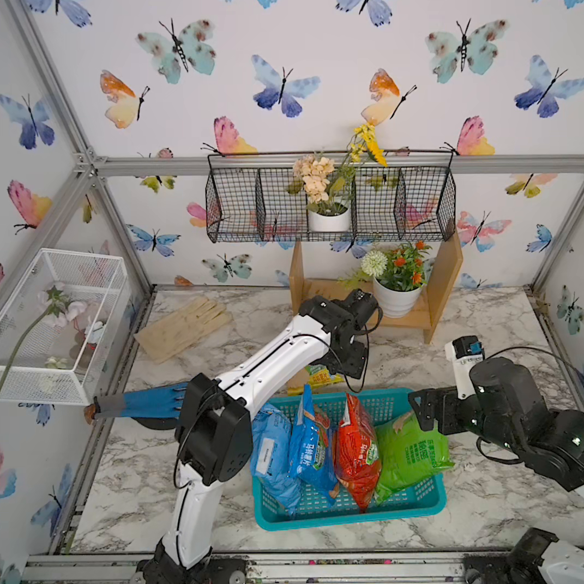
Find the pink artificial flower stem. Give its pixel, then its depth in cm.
(59, 308), 76.1 cm
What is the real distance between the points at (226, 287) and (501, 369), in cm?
92.4
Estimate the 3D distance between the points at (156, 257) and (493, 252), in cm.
95.5
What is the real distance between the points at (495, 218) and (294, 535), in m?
0.912
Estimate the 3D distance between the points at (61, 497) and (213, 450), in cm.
59.8
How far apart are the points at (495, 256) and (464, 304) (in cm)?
15.7
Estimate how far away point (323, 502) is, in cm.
84.7
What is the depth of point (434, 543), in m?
0.801
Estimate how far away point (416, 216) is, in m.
1.036
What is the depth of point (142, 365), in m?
1.070
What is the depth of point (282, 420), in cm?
77.2
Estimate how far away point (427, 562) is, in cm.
78.2
